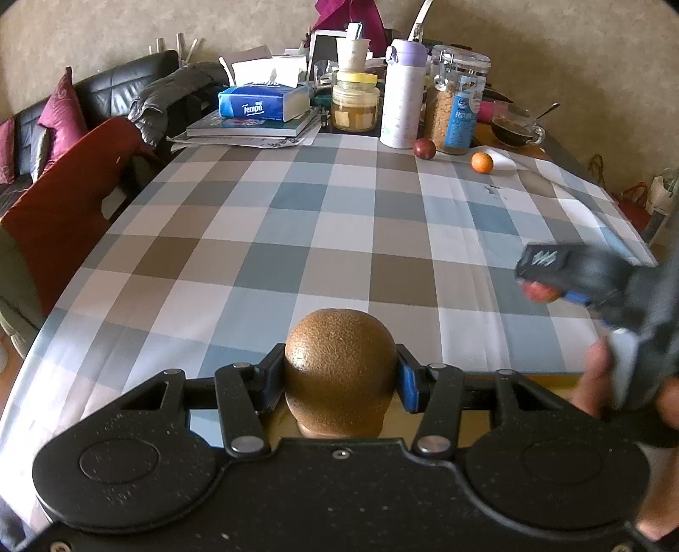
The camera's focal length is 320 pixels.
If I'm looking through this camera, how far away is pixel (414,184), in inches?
Somewhere near 16.9 in.
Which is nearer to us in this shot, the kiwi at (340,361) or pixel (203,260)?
the kiwi at (340,361)
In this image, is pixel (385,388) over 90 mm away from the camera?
yep
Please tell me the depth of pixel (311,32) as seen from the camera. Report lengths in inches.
Around 28.4 in.
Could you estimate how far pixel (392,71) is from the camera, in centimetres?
I'd estimate 42.5 cm.
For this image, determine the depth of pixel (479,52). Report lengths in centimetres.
Around 117.9 cm.
